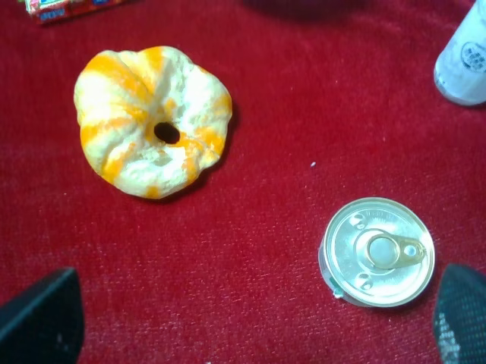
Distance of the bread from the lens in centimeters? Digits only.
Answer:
31.1
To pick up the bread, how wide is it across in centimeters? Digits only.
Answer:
10.1
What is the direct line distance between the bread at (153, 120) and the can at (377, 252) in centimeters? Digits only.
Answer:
16.7
